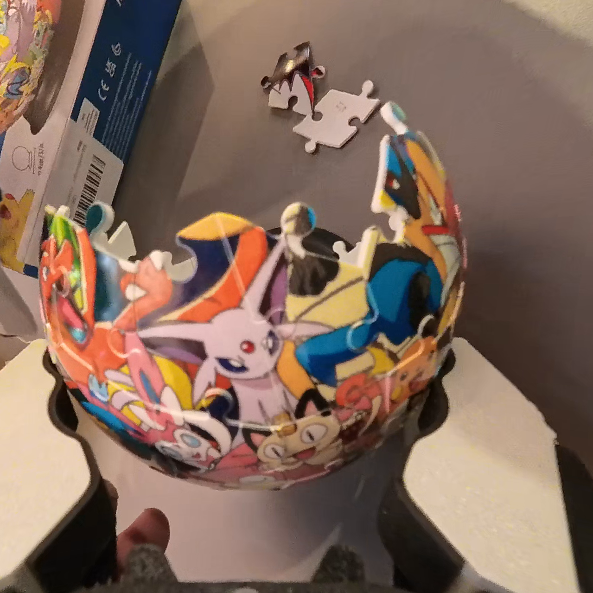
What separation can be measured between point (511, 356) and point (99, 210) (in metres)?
0.17

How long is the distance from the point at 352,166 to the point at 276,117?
0.172 feet

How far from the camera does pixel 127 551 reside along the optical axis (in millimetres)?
120

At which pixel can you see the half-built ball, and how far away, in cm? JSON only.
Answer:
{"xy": [251, 342], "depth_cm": 6.4}

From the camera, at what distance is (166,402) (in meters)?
0.07

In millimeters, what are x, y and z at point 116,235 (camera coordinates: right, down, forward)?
(-37, -12, 73)

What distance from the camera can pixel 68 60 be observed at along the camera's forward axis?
197 mm

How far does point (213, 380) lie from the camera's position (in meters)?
0.07

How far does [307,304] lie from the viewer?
0.07 m

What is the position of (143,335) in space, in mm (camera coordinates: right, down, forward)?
(-28, 7, 64)

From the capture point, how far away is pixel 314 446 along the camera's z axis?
2.99 inches

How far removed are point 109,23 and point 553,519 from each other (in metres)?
0.26

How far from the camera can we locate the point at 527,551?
5.9cm

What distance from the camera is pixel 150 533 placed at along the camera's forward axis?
0.13 meters
